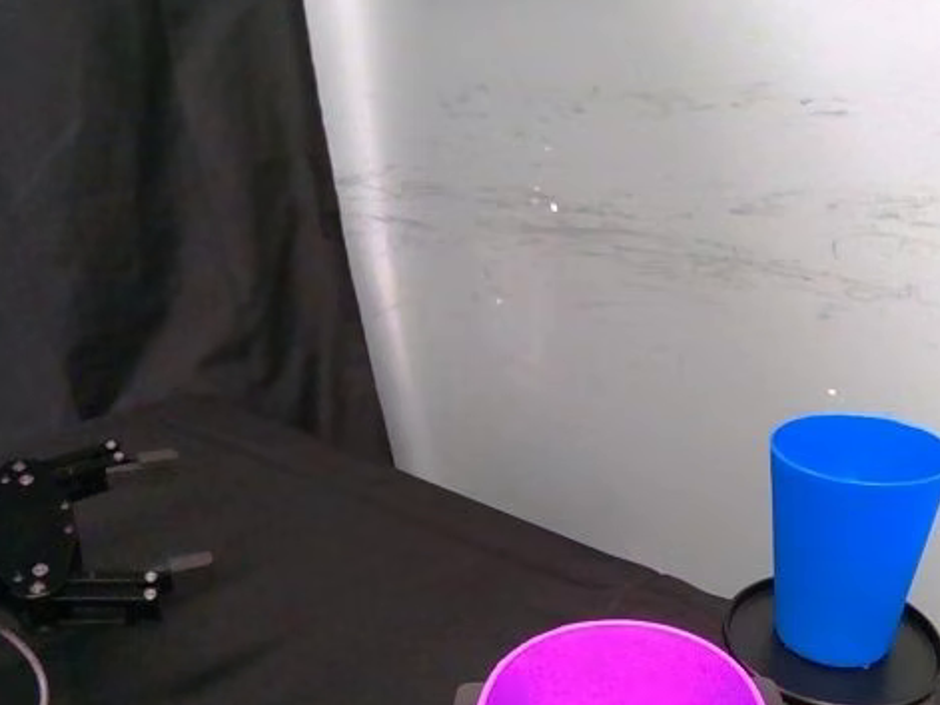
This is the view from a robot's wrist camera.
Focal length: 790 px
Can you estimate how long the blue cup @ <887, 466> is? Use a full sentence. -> Measured end to end, the blue cup @ <887, 466> is approximately 9.5 cm.
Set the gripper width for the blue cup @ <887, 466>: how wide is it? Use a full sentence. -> The physical width of the blue cup @ <887, 466> comes out to 5.1 cm.
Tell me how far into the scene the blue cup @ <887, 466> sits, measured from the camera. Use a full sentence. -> Looking through the camera, the blue cup @ <887, 466> is about 30.2 cm away.
